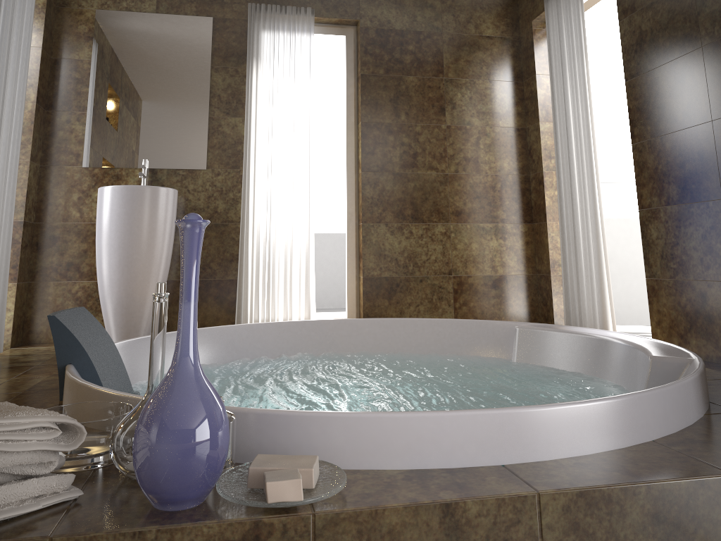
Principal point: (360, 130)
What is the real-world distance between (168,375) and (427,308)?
3436mm

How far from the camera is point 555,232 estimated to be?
4222mm

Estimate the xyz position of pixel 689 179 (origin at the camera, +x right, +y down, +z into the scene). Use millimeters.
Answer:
(1572, 236, 2906)

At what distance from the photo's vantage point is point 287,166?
13.5 ft

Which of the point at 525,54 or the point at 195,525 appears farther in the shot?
the point at 525,54

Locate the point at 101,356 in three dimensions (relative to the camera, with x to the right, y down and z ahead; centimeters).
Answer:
(-73, 63, 171)

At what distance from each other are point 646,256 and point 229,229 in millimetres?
2487

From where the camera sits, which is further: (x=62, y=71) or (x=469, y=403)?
(x=62, y=71)

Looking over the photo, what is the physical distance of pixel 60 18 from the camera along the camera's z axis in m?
4.05

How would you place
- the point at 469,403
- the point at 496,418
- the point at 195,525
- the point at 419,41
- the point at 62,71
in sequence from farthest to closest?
the point at 419,41 > the point at 62,71 > the point at 469,403 > the point at 496,418 > the point at 195,525

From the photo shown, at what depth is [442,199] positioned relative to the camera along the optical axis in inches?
170

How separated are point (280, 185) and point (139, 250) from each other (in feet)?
3.31

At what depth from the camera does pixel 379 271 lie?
4.13 metres

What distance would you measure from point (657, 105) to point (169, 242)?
2827 millimetres

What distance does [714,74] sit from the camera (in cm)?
278

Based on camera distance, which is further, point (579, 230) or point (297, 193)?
point (297, 193)

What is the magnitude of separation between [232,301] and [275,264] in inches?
14.0

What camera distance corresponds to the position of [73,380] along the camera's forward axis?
1.37 meters

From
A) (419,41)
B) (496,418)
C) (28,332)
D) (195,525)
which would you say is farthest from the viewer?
(419,41)

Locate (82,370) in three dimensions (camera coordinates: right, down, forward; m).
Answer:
(-0.71, 0.61, 1.55)

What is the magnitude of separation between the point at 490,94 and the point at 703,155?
6.19 ft

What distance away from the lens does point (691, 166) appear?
9.50 ft

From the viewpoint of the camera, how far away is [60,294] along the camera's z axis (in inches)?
146
